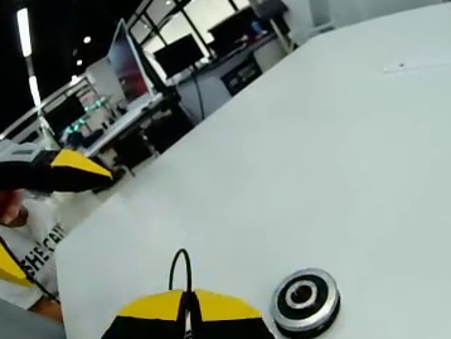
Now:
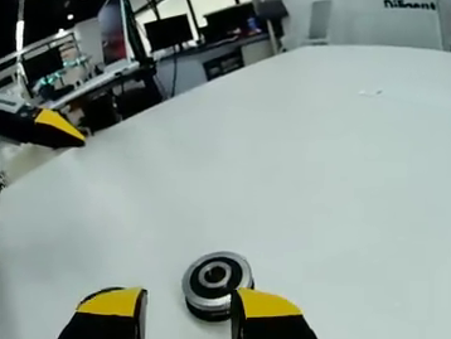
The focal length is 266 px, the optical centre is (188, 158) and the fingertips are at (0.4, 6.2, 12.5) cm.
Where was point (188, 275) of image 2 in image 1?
[274, 299]
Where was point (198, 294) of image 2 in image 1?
[288, 316]
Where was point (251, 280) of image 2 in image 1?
[337, 294]
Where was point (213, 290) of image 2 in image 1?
[303, 310]
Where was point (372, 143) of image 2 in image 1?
[408, 121]
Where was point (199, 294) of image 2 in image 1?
[289, 316]
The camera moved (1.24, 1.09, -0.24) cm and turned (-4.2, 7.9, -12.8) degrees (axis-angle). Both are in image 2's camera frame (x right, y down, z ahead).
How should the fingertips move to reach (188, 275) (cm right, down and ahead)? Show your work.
Match in image 1: (274, 299)
Lens distortion: too large to triangulate
Estimated depth ≈ 15.0 cm
Right of the camera ≈ 0.0 cm
Down from the camera ≈ 7.0 cm
From the fingertips = (right, down, depth) - fingertips = (0.0, 7.0, 15.0) - (0.4, 6.2, 12.5) = (-0.4, 0.8, 2.5) cm
Would closing now pinch that exact spot? no
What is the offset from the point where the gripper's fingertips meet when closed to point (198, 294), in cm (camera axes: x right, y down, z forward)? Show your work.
Match in image 1: (288, 316)
Lens distortion: too large to triangulate
Estimated depth ≈ 13.6 cm
Right of the camera ≈ 0.6 cm
Down from the camera ≈ 7.6 cm
From the fingertips = (right, down, depth) - fingertips = (0.6, 7.6, 13.6) - (0.4, 6.2, 12.5) = (0.2, 1.4, 1.1) cm
Would closing now pinch that exact spot? maybe
